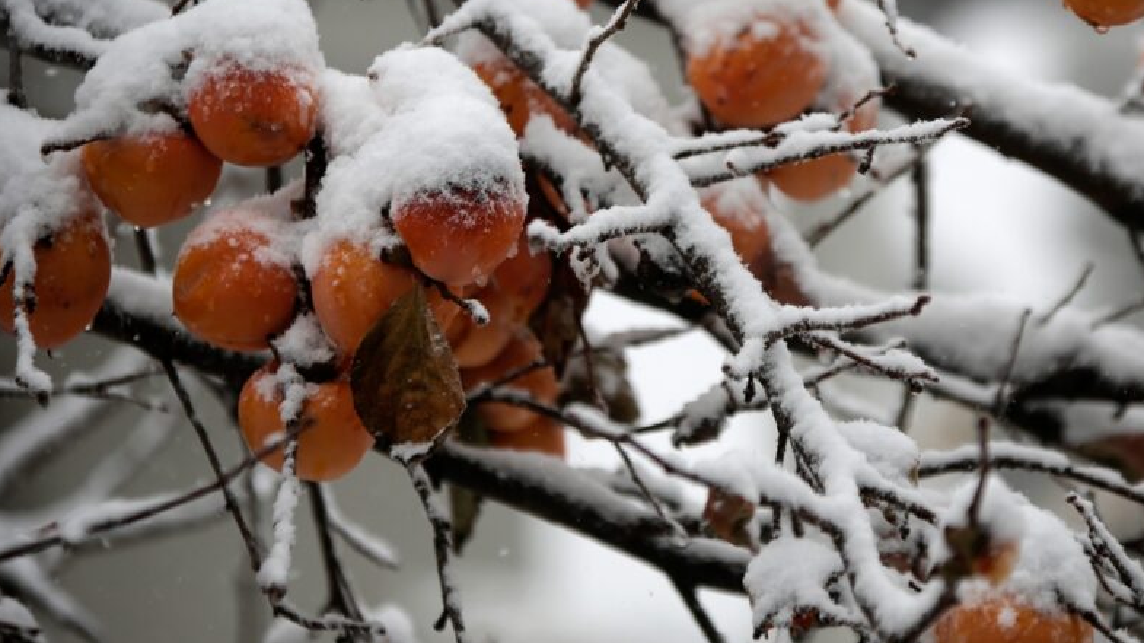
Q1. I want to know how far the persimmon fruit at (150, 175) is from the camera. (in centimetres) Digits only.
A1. 67.0

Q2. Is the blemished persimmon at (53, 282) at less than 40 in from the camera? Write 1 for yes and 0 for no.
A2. 1

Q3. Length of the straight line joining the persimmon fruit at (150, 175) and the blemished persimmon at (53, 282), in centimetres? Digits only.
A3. 6.7

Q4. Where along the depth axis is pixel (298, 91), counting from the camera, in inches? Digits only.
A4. 26.1

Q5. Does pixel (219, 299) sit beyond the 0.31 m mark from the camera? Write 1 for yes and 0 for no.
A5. 1

